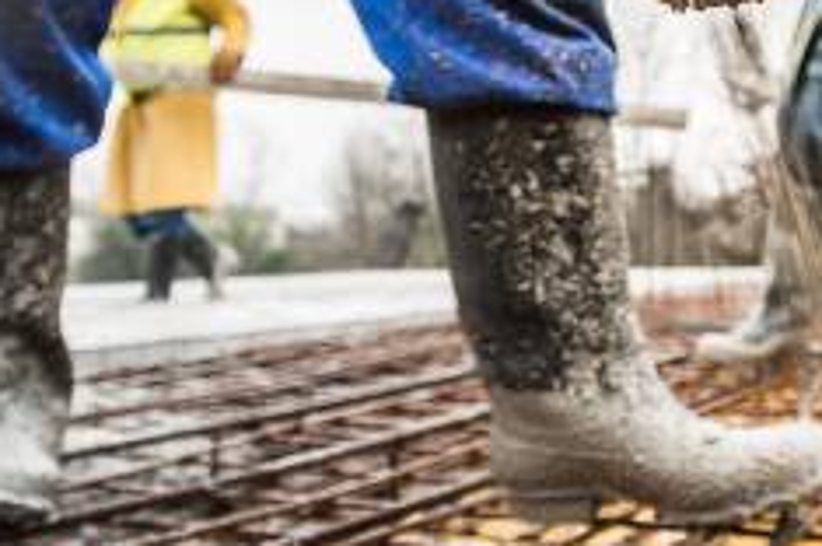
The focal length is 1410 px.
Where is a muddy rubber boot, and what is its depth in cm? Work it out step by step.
Pixel: (585, 337)
Endpoints: (449, 113), (697, 519)
Size in pixels = √((697 − 449)² + (519 − 113)²) = 476 px
Physical size ≈ 40.5 cm
Distance = focal length × physical size ÷ size in pixels = 1410 × 40.5 ÷ 476 = 120.0 cm
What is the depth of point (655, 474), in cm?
119.3
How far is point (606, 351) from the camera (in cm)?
120.5
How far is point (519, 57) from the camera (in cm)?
118.0
